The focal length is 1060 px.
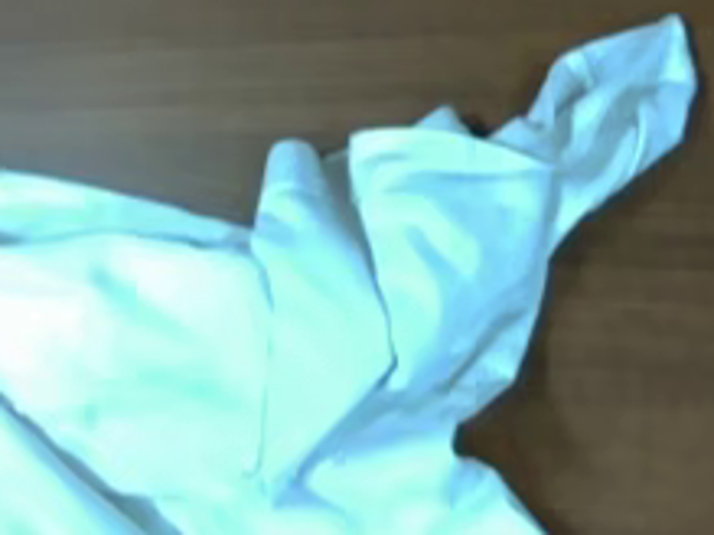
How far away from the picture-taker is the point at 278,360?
0.41 metres

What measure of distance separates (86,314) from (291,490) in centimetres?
11.4

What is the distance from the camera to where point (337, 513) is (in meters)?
0.42

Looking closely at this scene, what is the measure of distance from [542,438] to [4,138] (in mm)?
273

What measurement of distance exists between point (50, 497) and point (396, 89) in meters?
0.22

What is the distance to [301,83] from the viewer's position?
447 millimetres

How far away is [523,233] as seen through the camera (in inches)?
14.84

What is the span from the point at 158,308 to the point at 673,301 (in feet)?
0.68

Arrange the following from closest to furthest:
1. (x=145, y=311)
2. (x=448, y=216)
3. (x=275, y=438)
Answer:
(x=448, y=216), (x=275, y=438), (x=145, y=311)

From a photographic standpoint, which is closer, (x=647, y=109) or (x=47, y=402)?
(x=647, y=109)

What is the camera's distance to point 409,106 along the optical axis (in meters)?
0.43

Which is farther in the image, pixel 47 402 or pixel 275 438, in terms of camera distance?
pixel 47 402

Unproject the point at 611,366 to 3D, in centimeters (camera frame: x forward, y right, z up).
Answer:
(39.3, 9.5, -3.7)

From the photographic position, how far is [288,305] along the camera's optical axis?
1.336ft

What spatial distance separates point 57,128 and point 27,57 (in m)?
0.04

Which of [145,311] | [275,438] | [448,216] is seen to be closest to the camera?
[448,216]

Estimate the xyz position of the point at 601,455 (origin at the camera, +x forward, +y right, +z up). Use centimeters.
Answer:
(39.0, 9.1, -6.8)

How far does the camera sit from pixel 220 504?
431 millimetres

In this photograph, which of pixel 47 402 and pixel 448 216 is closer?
pixel 448 216

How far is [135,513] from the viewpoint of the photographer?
17.37 inches

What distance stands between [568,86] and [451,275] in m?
0.09

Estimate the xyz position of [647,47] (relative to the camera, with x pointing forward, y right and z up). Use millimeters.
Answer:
(396, 112, 85)

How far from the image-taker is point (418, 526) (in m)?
0.41
